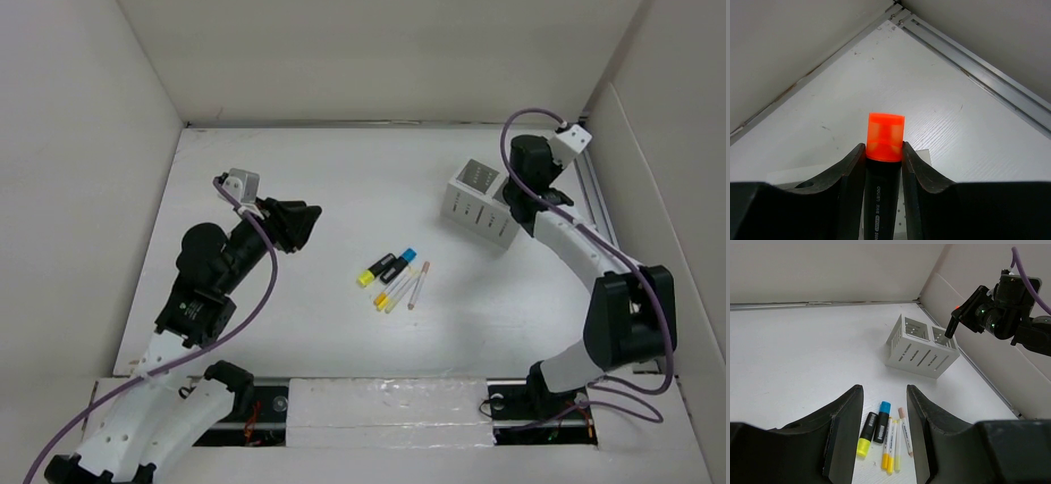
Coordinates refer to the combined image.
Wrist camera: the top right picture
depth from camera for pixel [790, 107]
About 0.419 metres from the camera.
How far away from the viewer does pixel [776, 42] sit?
Looks like 0.376 metres.
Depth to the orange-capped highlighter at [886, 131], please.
Estimated at 0.131 metres.
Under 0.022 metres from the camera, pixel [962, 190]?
no
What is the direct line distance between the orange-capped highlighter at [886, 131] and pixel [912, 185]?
Roughly 0.062 metres in a straight line.
